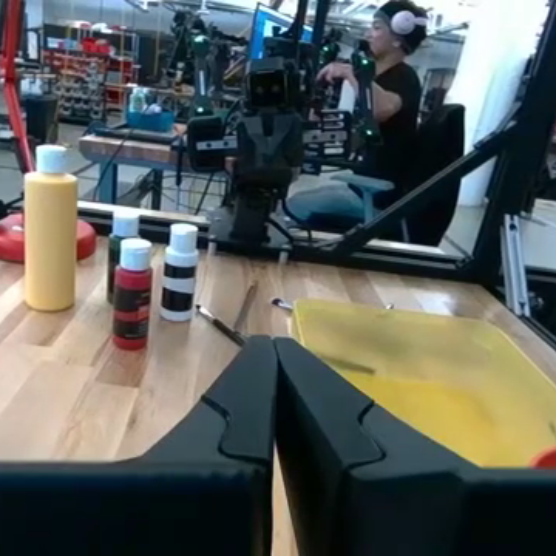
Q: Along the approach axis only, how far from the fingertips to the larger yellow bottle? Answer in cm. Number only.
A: 38.5
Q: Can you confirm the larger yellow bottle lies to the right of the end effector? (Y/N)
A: N.
